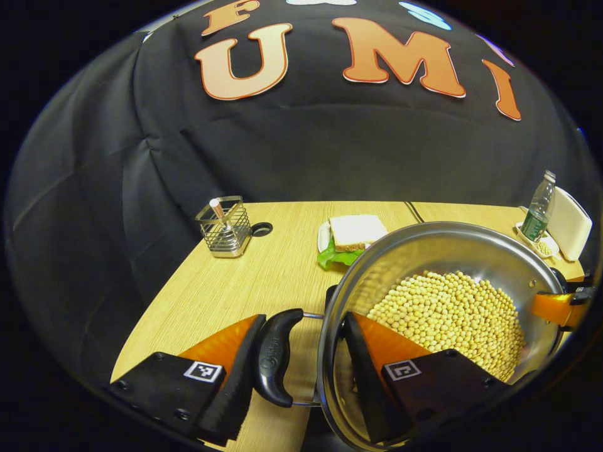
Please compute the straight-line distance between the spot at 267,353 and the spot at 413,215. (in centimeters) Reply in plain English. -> From the spot at 267,353 to the spot at 413,215 it is 45 centimeters.
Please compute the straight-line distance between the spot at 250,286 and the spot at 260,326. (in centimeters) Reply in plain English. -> From the spot at 250,286 to the spot at 260,326 it is 19 centimeters.
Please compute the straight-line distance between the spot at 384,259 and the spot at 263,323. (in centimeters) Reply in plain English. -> From the spot at 384,259 to the spot at 263,323 it is 12 centimeters.
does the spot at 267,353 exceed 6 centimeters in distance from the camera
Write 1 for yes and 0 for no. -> 1
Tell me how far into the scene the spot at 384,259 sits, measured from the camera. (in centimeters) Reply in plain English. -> From where the picture was taken, the spot at 384,259 is about 17 centimeters away.
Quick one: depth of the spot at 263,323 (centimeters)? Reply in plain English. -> The spot at 263,323 sits 12 centimeters from the camera.
